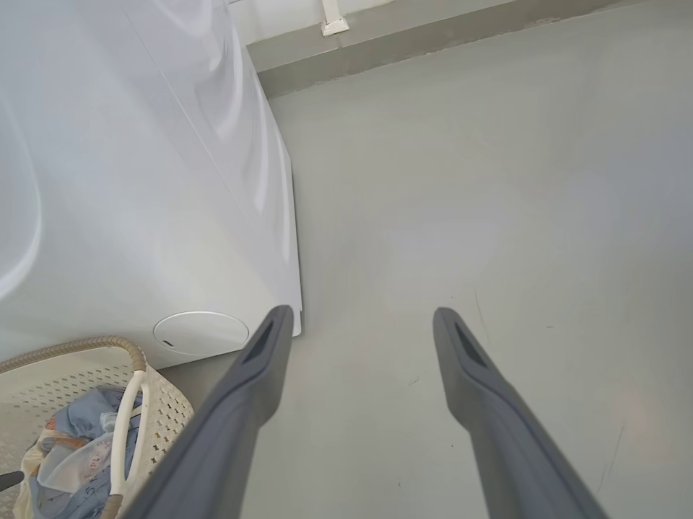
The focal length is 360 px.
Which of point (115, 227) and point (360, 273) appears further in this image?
point (360, 273)

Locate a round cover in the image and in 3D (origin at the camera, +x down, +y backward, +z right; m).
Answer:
(201, 332), at (0.084, -0.419, -0.168)

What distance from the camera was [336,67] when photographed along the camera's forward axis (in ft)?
2.98

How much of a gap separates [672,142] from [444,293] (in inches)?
17.65

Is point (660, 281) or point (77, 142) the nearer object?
point (77, 142)

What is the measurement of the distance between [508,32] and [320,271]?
817 mm

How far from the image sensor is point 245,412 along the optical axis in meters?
0.07

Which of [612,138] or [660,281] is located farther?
[612,138]

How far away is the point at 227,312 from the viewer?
0.39 meters

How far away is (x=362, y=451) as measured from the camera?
0.38m

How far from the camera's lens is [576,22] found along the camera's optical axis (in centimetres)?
84.4

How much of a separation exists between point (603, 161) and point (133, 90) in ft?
2.06

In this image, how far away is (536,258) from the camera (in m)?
0.47

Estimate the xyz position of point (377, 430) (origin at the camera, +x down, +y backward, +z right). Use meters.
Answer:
(0.184, -0.388, 0.034)

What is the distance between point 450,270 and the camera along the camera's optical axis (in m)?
0.49

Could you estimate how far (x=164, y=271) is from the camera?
1.079 ft

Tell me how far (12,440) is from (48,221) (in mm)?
356

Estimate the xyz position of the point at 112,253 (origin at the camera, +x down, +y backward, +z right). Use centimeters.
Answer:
(-0.5, -30.2, -19.6)
